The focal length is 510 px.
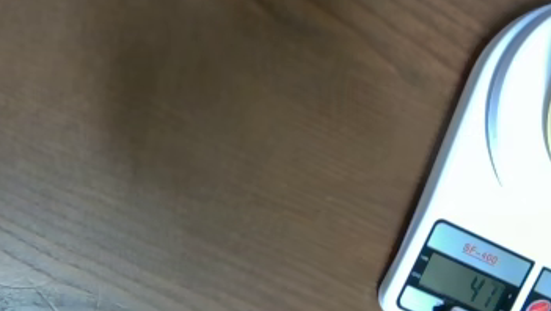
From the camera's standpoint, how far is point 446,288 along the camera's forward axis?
11.88 inches

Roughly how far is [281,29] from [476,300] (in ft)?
0.621

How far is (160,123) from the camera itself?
10.75 inches

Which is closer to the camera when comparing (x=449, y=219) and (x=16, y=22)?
(x=16, y=22)

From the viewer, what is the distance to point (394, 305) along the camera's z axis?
29.4 centimetres

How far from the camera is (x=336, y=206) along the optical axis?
11.90 inches

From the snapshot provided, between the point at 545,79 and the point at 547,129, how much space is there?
0.090ft

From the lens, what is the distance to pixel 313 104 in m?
0.300

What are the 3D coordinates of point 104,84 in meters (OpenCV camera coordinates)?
(-0.092, -0.039, 0.264)

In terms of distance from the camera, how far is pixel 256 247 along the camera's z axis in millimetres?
287

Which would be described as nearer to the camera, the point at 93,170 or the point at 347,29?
the point at 93,170

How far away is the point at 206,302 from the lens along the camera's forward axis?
277mm

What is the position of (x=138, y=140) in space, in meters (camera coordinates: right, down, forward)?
(-0.074, -0.008, 0.269)

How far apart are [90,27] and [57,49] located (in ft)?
0.070

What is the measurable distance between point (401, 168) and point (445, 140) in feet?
0.094

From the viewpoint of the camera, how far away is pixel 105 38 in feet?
0.871

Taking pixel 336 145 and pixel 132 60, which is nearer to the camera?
pixel 132 60

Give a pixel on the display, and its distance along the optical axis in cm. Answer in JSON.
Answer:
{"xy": [470, 280], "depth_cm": 30.5}
